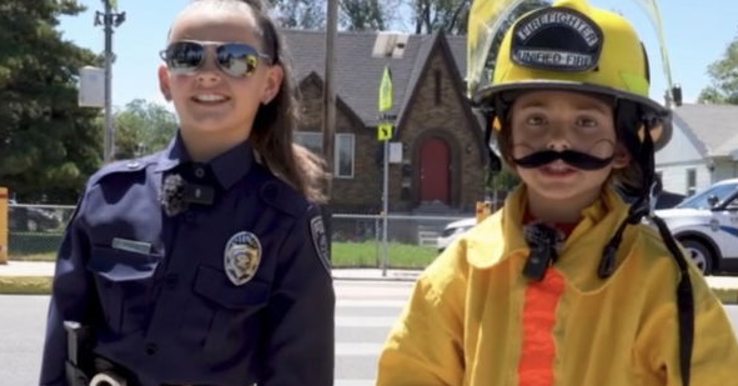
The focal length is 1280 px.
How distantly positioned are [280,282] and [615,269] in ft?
2.33

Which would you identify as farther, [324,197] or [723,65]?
[723,65]

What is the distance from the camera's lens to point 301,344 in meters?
2.50

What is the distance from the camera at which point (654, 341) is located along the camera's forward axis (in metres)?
2.10

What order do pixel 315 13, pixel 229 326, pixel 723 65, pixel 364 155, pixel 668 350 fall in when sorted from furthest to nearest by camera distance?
pixel 723 65
pixel 315 13
pixel 364 155
pixel 229 326
pixel 668 350

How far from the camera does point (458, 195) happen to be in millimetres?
40974

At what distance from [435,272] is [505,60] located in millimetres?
406

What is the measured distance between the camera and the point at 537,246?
2.18 m

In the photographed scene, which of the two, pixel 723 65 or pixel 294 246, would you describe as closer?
pixel 294 246

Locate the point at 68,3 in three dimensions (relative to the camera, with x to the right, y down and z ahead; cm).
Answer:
(-746, -469, 3224)

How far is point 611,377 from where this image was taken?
2114 millimetres

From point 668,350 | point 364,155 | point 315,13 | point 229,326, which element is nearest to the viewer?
point 668,350

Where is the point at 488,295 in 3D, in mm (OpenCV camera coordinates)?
(209, 179, 2228)

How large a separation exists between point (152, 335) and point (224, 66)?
0.57m

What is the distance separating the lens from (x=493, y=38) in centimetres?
253

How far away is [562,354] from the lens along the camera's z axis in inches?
83.5

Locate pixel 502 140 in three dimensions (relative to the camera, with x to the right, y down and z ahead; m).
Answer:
(0.25, -0.10, 2.45)

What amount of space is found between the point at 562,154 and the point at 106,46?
17323mm

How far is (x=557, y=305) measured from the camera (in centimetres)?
214

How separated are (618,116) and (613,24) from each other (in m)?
0.16

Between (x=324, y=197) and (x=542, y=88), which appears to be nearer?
(x=542, y=88)

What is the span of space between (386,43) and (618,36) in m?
27.6

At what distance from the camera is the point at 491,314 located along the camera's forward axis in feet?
7.25
